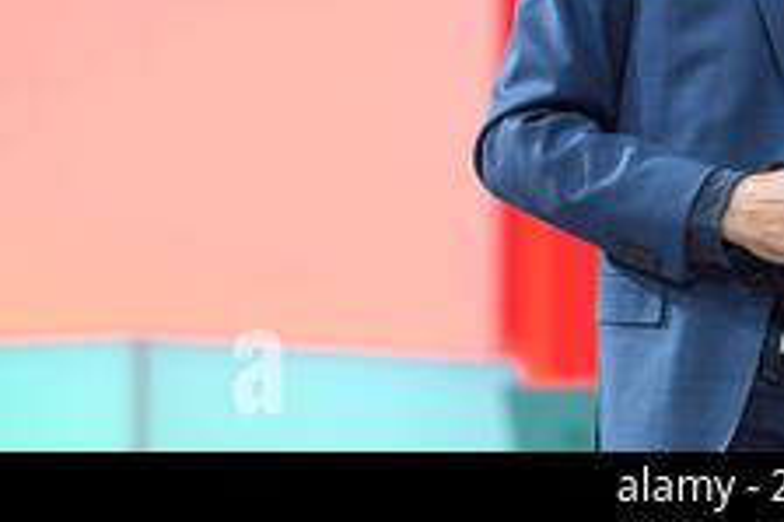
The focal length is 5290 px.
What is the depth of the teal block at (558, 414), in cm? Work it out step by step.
Edge pixels: (510, 418), (594, 418)
True size ≈ 12.0 cm
Size in the image = 594 - 510 = 84 px
Distance = focal length * true size / size in the image = 5290 * 12.0 / 84 = 755.7 cm
